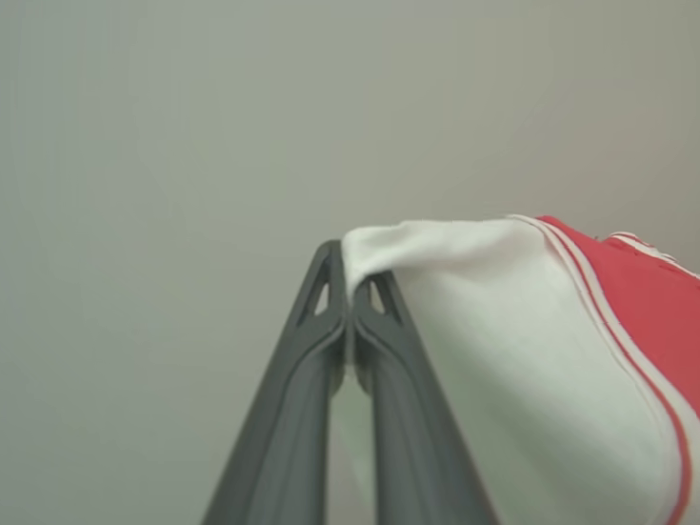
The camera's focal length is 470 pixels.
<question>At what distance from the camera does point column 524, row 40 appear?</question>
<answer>35.1 centimetres</answer>
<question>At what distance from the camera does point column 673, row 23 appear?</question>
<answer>37.4 centimetres</answer>
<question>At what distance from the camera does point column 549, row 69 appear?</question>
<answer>36.0 centimetres</answer>
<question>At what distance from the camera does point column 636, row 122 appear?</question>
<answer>38.5 centimetres</answer>
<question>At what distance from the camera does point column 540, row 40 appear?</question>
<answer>35.3 centimetres</answer>
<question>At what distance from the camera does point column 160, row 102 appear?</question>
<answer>30.9 centimetres</answer>
